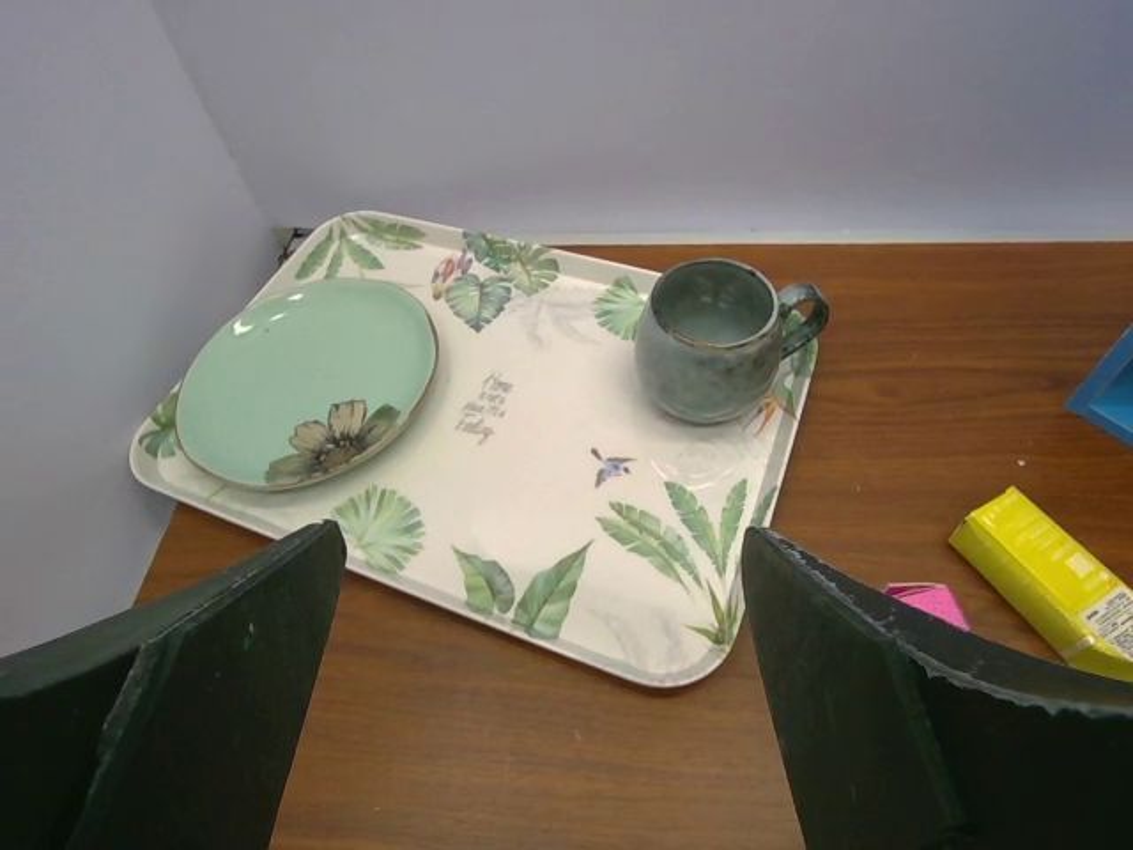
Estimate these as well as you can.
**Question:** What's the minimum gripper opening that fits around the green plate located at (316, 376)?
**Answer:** approximately 19 cm

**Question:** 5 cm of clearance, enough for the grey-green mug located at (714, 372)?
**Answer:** nope

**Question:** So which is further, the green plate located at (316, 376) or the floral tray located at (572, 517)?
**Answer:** the green plate

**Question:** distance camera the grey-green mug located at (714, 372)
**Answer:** approximately 42 cm

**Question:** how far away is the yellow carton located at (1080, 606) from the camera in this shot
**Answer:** approximately 37 cm

